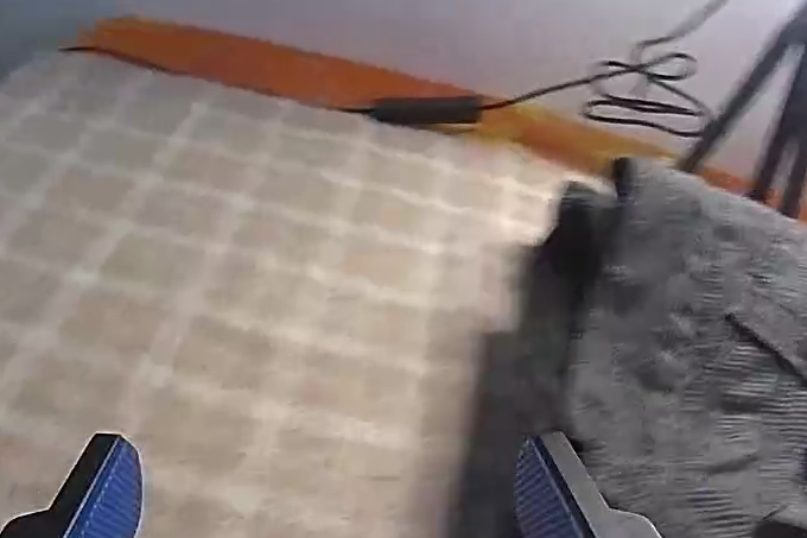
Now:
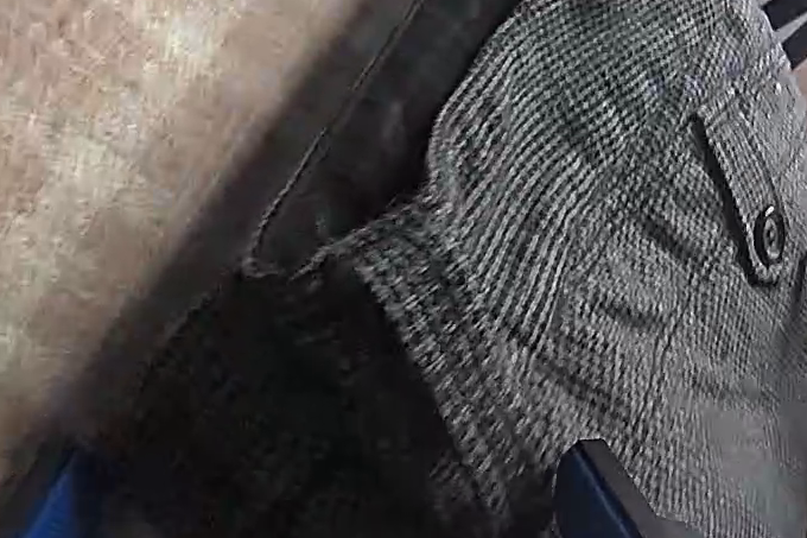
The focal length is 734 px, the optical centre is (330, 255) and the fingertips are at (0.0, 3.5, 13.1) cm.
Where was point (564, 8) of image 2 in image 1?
[601, 313]
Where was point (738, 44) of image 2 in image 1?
[739, 243]
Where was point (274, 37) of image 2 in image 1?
[447, 412]
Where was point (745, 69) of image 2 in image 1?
[753, 254]
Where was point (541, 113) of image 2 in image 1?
[624, 381]
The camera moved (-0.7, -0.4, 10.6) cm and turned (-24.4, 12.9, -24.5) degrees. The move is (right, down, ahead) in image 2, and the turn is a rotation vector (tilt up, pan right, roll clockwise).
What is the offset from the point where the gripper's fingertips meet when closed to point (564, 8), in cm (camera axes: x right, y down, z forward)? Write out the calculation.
Match in image 1: (601, 313)
Lens distortion: large, but it has little effect on this depth
Without the rotation = (601, 313) rotated by (24.4, -12.9, 24.5) degrees = (452, 77)
Parallax in x = 452 - 564 = -112 px
Pixels from centre = 452 - 330 = 122 px
Depth = (focal length × move right - pixels from centre × move ahead) / parallax = (734 × (-0.7) - 122 × 10.6) / (-112) = (-513.8 - 1293.2) / (-112) = -1807 / (-112) = 16.1 cm
Right of the camera ≈ 5.5 cm
Down from the camera ≈ -5.8 cm
Offset = (right, down, depth) - fingertips = (5.5, -5.8, 16.1) - (0.0, 3.5, 13.1) = (5.5, -9.3, 3.0) cm
Between the fingers? no
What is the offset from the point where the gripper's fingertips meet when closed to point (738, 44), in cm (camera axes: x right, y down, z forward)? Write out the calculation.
Match in image 1: (739, 243)
Lens distortion: too large to triangulate
Depth ≈ 20.2 cm
Right of the camera ≈ 13.1 cm
Down from the camera ≈ -6.8 cm
Offset = (right, down, depth) - fingertips = (13.1, -6.8, 20.2) - (0.0, 3.5, 13.1) = (13.1, -10.3, 7.1) cm
Between the fingers? no
